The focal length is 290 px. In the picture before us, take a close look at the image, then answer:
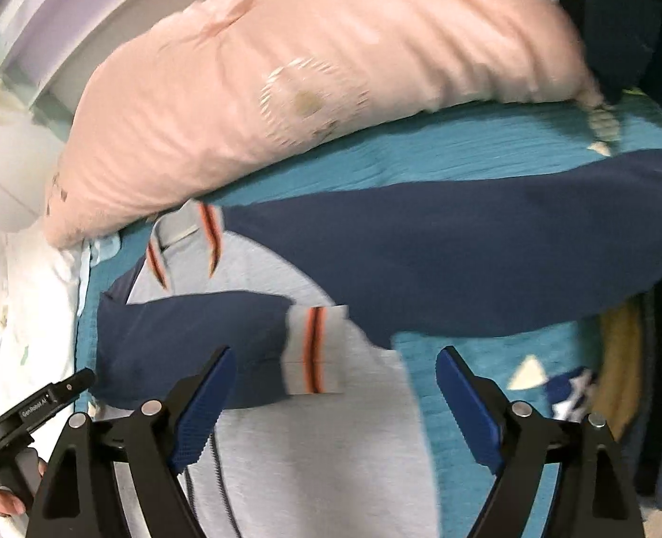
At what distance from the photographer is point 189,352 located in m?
0.327

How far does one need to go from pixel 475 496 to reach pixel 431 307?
20.3cm

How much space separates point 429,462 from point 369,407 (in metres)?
0.081

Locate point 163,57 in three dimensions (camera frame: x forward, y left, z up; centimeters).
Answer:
(32.2, 27.3, 34.5)

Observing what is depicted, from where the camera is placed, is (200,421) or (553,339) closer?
(200,421)

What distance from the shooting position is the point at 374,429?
242 mm

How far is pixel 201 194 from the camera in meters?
0.416

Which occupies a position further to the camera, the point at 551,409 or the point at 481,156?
the point at 481,156

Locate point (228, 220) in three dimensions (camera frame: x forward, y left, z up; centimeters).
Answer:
(39.4, 14.6, 6.9)

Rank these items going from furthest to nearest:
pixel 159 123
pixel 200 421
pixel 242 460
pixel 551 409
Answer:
1. pixel 159 123
2. pixel 242 460
3. pixel 551 409
4. pixel 200 421

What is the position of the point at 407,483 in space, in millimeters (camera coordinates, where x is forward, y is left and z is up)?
(209, -70, -198)

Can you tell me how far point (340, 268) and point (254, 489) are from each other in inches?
10.49

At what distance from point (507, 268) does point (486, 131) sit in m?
0.223

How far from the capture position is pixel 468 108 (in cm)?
36.8

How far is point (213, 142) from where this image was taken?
13.32 inches

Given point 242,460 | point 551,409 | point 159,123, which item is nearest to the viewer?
point 551,409

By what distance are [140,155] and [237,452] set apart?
0.414m

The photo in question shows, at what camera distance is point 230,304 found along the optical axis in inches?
13.23

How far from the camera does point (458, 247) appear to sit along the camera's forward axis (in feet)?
0.923

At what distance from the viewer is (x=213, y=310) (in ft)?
1.117

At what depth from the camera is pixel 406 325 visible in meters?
0.276

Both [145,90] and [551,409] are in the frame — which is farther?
[145,90]

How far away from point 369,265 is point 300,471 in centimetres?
22.9
